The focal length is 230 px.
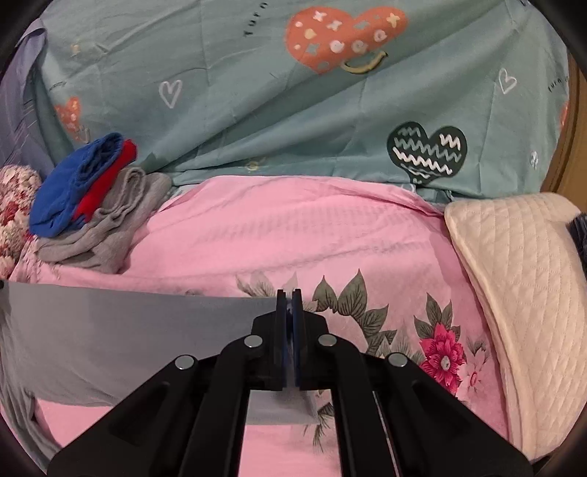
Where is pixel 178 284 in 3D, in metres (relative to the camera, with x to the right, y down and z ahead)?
(-0.125, 0.050, 0.225)

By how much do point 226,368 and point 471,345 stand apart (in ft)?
0.89

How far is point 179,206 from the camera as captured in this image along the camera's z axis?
289 millimetres

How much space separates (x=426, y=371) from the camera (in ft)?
0.54

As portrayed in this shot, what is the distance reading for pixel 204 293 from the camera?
0.724 ft

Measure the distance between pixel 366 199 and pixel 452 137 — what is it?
7.90 inches

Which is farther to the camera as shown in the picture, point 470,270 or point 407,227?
point 407,227

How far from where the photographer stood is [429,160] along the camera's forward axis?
30.7 cm

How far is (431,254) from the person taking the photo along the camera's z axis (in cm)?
24.4

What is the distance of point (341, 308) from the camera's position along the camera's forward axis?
8.35 inches

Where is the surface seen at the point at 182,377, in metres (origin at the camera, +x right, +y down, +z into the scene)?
(-0.035, 0.045, 0.057)

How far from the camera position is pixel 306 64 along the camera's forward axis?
0.22 meters

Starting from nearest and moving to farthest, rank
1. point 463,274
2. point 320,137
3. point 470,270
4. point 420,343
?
1. point 420,343
2. point 470,270
3. point 463,274
4. point 320,137

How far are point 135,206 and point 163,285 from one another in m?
0.13

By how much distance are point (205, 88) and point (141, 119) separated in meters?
0.14

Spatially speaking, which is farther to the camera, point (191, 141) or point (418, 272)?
point (191, 141)

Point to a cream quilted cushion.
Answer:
(521, 294)

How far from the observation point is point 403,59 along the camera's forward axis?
8.34 inches
